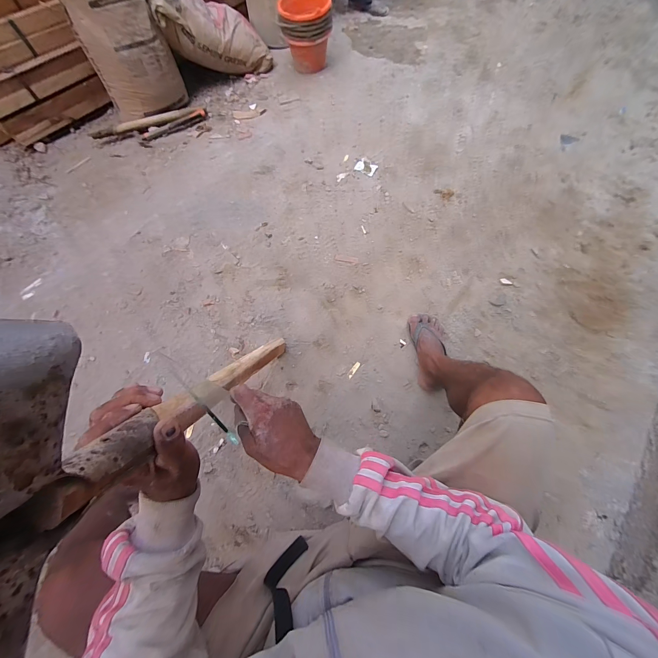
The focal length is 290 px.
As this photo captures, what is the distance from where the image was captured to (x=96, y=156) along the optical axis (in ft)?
4.550

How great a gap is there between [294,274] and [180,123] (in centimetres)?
109.1

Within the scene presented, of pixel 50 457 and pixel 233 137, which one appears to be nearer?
pixel 50 457

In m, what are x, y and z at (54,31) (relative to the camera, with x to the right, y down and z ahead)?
(-1.199, -1.299, 1.288)

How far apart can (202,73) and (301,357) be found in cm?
172.9

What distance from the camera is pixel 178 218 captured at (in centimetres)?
110.8

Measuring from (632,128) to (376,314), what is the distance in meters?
1.587

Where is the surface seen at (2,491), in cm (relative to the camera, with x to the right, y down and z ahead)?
(-15.4, 7.7, 13.9)

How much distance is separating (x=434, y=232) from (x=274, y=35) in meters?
1.533

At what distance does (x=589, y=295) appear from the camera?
97.3 centimetres

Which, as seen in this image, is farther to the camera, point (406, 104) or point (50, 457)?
point (406, 104)

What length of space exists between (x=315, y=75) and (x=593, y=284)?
166.9cm

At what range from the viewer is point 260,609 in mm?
427

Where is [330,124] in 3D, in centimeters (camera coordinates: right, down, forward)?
(0.8, -97.1, 139.6)

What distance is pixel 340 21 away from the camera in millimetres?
1856

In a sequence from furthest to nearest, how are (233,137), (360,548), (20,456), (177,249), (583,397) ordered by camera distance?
(233,137) > (177,249) > (583,397) > (360,548) > (20,456)

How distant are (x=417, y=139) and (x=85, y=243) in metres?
1.452

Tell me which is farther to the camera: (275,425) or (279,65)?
(279,65)

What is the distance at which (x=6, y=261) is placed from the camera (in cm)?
110.5

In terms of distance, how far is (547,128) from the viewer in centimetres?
139.4

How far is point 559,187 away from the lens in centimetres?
121.4

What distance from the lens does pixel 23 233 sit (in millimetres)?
1168

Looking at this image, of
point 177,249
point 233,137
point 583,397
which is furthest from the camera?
point 233,137
